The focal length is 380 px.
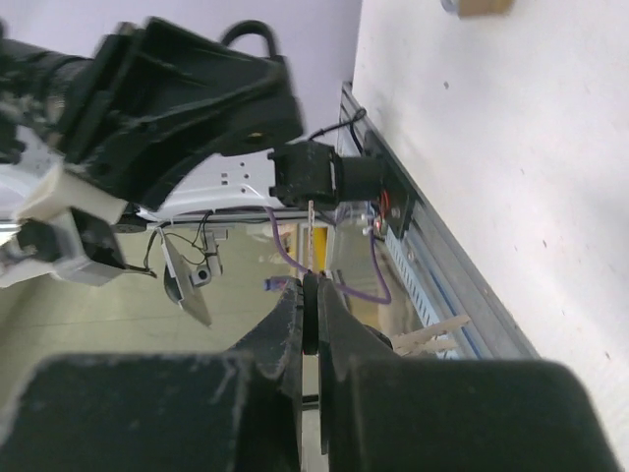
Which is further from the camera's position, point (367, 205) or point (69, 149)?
point (367, 205)

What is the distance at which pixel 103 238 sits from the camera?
25.0 cm

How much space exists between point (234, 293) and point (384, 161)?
9.220 ft

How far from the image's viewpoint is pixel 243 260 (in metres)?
3.026

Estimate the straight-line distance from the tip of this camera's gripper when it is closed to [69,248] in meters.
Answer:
0.159

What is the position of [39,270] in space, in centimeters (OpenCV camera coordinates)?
(-16.0, 1.9, 21.9)

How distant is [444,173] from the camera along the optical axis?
1.173 feet

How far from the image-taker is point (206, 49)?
224mm

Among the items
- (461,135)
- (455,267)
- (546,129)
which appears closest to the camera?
(546,129)

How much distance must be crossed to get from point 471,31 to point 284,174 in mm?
249

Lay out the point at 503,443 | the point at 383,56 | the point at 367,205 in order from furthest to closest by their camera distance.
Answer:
1. the point at 367,205
2. the point at 383,56
3. the point at 503,443

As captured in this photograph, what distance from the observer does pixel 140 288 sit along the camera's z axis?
314.8cm

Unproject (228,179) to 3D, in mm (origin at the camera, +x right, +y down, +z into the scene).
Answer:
(-107, -73, 469)

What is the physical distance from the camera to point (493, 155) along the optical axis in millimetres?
281

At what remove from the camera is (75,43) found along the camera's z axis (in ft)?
2.117

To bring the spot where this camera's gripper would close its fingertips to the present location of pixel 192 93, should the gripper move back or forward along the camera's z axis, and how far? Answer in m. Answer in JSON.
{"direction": "forward", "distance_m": 0.071}

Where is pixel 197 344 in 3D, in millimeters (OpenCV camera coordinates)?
(-878, 782, 2814)

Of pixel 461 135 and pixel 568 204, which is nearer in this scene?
pixel 568 204

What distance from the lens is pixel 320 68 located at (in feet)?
2.389

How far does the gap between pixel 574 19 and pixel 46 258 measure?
320 mm

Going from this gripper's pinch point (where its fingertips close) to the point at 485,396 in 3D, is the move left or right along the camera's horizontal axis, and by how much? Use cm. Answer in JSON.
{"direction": "right", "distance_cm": 1.6}

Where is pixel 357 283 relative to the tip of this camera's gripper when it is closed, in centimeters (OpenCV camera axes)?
(9.7, 8.7, 74.0)

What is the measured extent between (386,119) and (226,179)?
22.4cm

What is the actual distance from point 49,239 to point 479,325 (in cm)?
31.4

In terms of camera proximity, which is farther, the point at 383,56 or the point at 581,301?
the point at 383,56

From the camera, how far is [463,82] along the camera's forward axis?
12.52 inches

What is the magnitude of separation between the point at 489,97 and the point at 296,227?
1.936m
